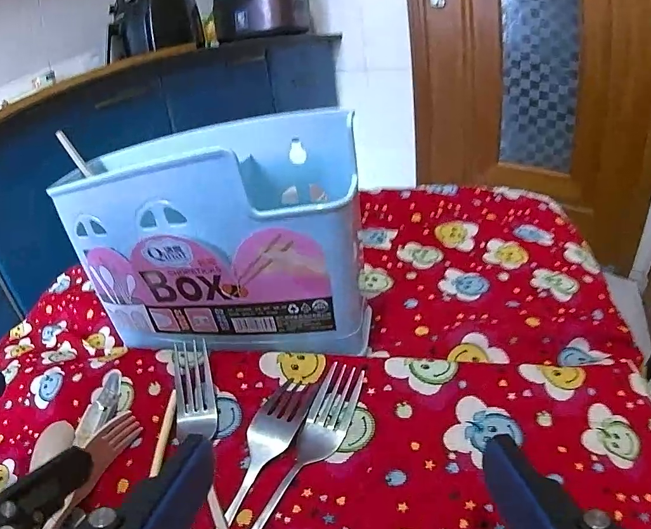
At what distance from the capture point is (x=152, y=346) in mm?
255

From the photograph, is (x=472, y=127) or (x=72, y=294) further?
(x=472, y=127)

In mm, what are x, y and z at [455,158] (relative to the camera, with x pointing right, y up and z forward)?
(447, 387, 1288)

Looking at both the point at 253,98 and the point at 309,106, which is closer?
the point at 253,98

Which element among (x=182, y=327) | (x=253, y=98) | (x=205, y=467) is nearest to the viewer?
(x=205, y=467)

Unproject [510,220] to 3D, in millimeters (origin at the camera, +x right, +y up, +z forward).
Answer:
(180, 50, 353)

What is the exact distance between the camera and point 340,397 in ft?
0.643

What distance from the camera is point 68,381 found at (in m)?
0.227

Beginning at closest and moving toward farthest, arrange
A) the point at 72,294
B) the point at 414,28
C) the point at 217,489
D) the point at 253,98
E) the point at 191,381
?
the point at 217,489, the point at 191,381, the point at 72,294, the point at 253,98, the point at 414,28

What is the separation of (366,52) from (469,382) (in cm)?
135.5

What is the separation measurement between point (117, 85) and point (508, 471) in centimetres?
82.8

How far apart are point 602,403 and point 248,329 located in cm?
20.9

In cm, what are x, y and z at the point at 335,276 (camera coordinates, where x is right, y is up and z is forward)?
(0.5, -0.6, 20.5)

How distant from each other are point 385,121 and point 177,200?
1319 millimetres

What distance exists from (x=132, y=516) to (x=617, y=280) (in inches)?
60.37

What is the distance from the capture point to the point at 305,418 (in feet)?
0.622

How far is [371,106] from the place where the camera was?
136.3cm

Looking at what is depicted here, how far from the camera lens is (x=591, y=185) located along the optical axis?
1.074 m

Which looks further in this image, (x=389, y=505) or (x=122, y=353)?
(x=122, y=353)

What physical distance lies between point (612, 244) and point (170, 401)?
4.746 ft

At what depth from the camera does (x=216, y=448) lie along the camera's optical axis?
7.25 inches

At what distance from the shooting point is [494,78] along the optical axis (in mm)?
1075

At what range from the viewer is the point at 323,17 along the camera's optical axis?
124.0 cm
